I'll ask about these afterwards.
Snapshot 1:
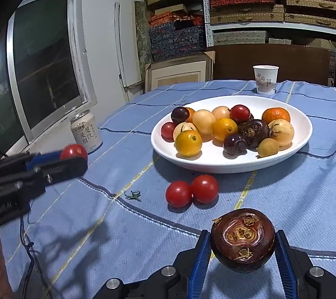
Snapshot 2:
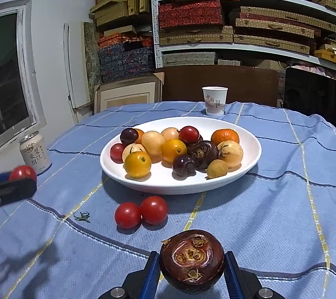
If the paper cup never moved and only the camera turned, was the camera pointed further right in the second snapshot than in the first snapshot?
Yes.
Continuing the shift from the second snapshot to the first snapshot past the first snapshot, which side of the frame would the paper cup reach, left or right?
Right.
